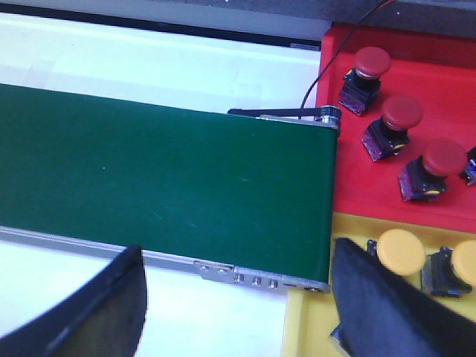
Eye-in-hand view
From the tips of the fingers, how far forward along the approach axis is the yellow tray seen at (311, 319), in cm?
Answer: roughly 17.8 centimetres
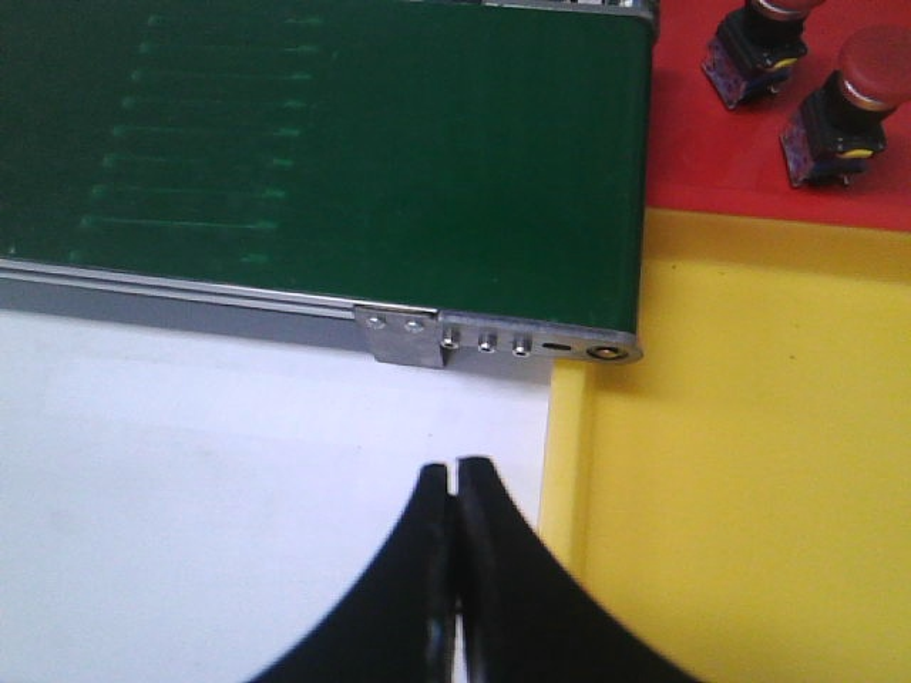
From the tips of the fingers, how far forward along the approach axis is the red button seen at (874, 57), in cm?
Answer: roughly 21.6 centimetres
